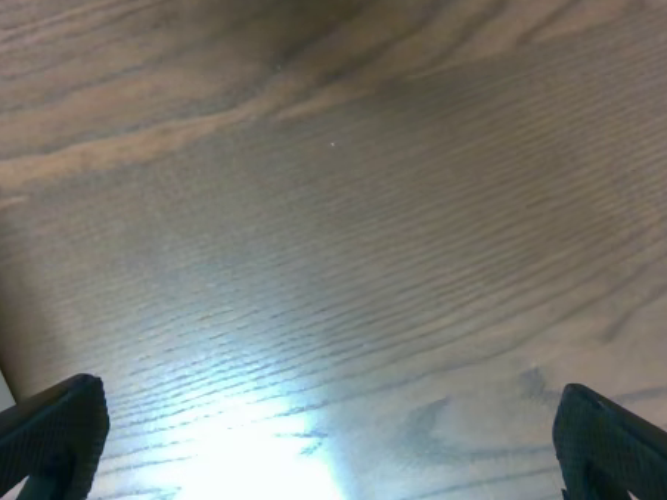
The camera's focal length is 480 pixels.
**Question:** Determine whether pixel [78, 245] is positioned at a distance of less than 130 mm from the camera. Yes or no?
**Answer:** No.

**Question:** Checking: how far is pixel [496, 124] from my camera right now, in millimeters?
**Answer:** 270 mm.

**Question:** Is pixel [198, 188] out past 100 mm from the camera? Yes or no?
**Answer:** Yes.

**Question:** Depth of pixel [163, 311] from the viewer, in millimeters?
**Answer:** 265 mm.

